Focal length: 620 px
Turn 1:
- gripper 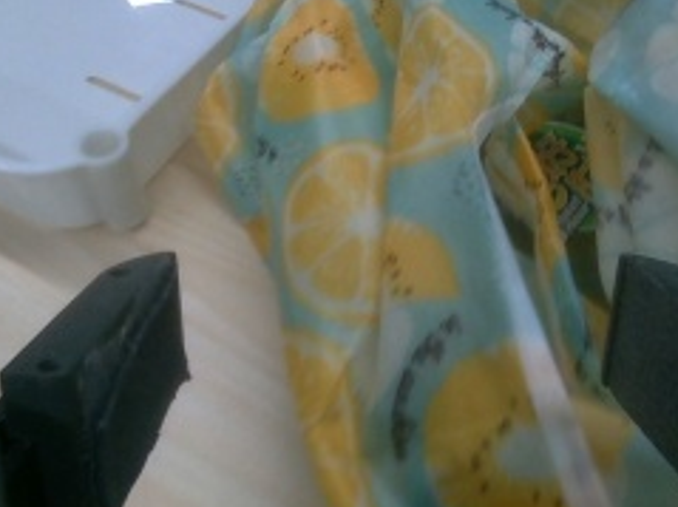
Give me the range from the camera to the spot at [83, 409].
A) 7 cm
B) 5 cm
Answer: A
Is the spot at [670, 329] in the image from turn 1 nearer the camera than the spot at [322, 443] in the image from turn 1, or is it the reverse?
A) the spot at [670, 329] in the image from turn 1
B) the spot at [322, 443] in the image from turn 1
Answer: A
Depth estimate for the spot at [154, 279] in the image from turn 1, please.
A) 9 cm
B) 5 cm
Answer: A
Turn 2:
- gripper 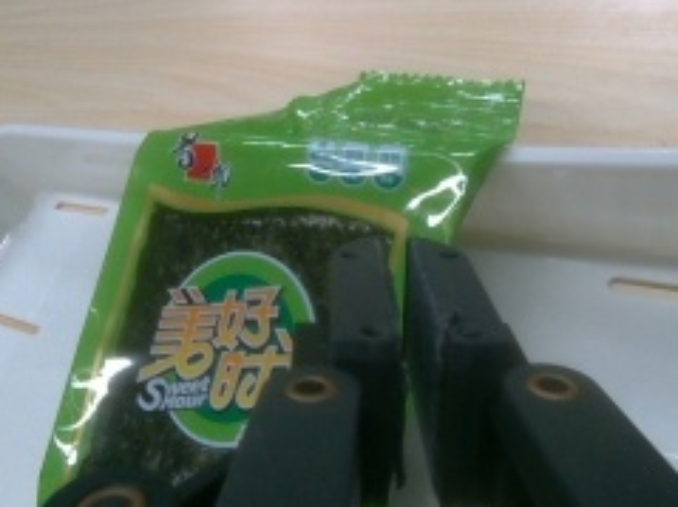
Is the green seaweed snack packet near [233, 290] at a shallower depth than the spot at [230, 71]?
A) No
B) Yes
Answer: B
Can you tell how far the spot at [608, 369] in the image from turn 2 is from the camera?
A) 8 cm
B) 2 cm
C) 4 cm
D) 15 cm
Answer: D
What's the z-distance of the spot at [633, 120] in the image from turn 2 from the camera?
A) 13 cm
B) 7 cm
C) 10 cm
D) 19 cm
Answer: D
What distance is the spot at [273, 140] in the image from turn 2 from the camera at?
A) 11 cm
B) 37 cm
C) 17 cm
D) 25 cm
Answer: C
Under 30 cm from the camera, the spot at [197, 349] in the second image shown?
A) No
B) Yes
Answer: B
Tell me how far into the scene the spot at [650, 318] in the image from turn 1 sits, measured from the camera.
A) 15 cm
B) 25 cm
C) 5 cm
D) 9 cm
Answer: D
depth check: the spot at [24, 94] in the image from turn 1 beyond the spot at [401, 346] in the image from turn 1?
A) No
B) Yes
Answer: B
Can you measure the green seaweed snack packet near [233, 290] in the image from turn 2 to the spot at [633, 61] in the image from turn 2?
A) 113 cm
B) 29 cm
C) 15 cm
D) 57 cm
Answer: C
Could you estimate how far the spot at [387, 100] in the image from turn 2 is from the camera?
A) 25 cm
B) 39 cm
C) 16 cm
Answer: C
